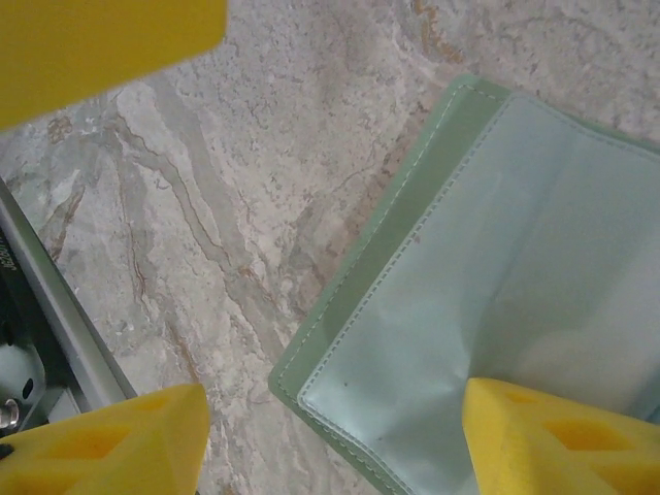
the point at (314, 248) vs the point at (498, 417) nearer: The point at (498, 417)
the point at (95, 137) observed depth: 201 millimetres
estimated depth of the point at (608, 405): 84 millimetres
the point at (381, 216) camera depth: 113 millimetres
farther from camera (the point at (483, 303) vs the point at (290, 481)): The point at (290, 481)
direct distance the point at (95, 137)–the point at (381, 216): 166 millimetres
